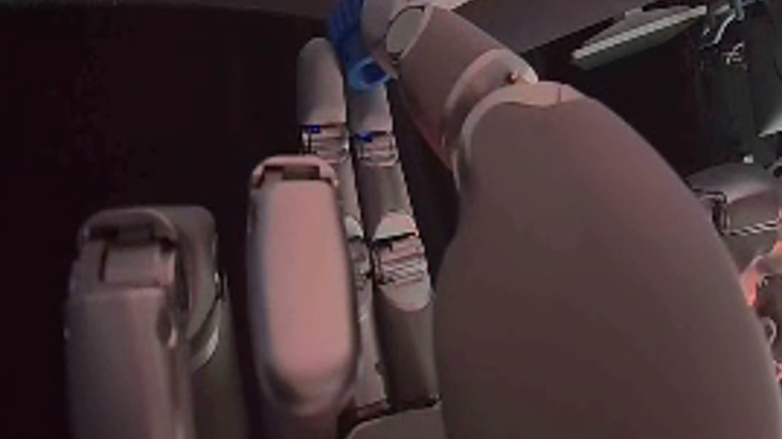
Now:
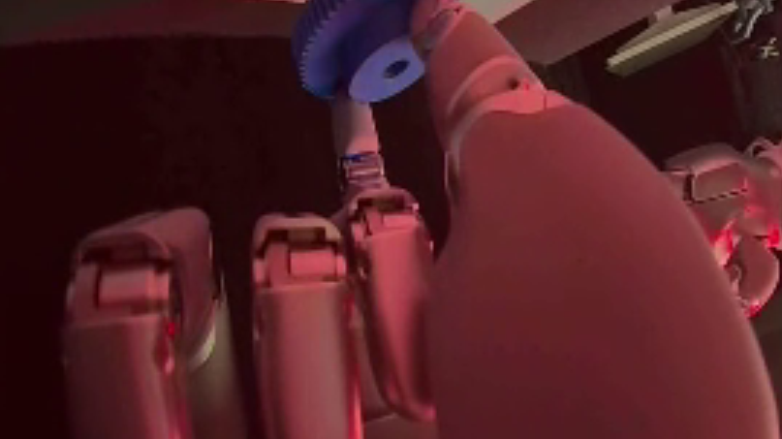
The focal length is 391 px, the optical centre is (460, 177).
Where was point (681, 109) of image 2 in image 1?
[641, 107]
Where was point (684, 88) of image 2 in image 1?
[645, 87]
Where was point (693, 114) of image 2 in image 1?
[653, 114]
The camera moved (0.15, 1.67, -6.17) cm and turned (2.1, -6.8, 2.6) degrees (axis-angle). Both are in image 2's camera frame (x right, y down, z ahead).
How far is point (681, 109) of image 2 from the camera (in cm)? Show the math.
In image 1: (641, 107)
Lens distortion: too large to triangulate
Depth ≈ 234.9 cm
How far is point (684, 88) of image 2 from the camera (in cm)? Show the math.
In image 1: (645, 87)
Lens distortion: too large to triangulate
Depth ≈ 232.2 cm
